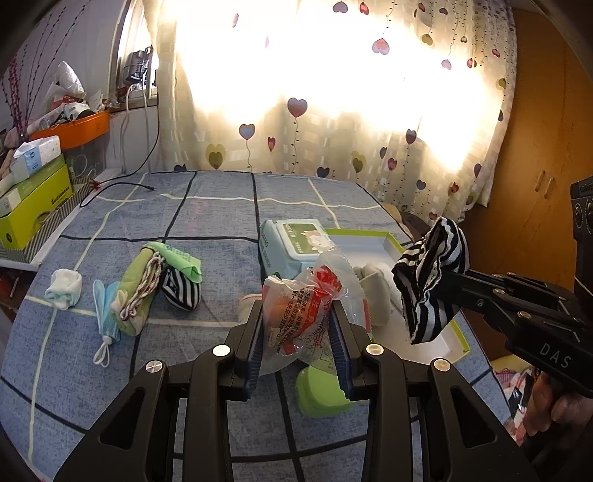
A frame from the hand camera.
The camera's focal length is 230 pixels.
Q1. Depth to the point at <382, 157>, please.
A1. The distance from the camera to the point at <382, 157> is 703 mm.

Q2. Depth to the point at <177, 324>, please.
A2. The distance from the camera to the point at <177, 324> is 235 mm.

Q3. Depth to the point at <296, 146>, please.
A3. The distance from the camera to the point at <296, 146> is 691 mm.

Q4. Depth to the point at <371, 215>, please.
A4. The distance from the camera to the point at <371, 215> is 538 mm.

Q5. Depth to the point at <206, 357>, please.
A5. The distance from the camera to the point at <206, 357> is 72 mm.

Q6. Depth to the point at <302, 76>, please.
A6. The distance from the camera to the point at <302, 76> is 542 mm.

